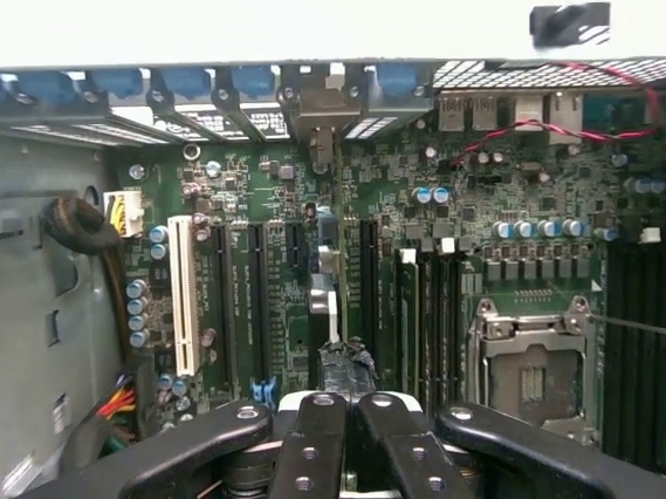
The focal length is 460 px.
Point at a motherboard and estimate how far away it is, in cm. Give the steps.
Position in the image: (446, 244)
Edge pixels: (127, 256), (605, 271)
Apparent size = √((605 − 127)² + (271 − 256)²) = 478 px
Actual size ≈ 27.3 cm
Distance from the camera = focal length × actual size ÷ apparent size = 460 × 27.3 ÷ 478 = 26.3 cm
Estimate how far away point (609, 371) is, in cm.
27.0
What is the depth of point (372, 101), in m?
0.146
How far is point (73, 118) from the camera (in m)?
0.144
